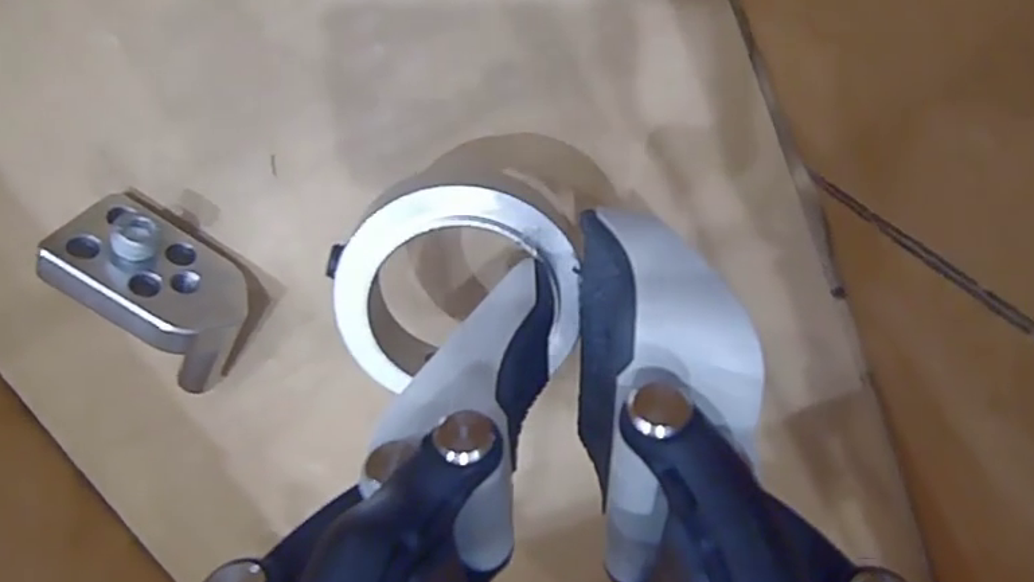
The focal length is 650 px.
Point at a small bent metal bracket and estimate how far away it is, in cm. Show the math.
Pixel: (136, 268)
Opposite edges: (72, 219), (235, 345)
Apparent size = sqrt((235 - 72)**2 + (345 - 219)**2) = 206 px
Real size ~ 4.4 cm
Depth = focal length * real size / apparent size = 650 * 4.4 / 206 = 13.9 cm
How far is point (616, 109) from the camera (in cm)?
14.1
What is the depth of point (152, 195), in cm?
15.4
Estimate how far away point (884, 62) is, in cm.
7.8
